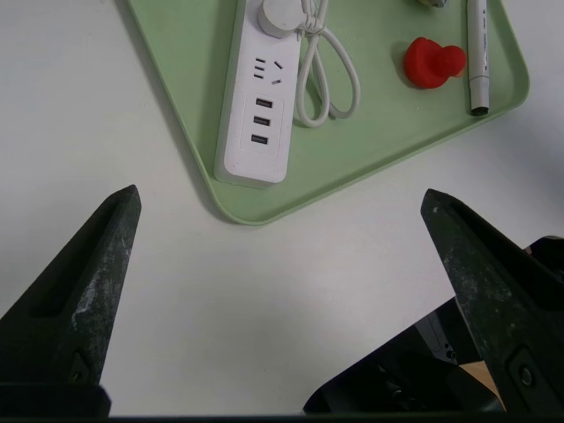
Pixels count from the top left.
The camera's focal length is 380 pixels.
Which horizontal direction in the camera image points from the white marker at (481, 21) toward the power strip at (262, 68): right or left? Left.
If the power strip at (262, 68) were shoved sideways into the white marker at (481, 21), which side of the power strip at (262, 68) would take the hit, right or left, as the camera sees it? Right.
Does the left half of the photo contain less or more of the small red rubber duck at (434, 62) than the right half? Less.
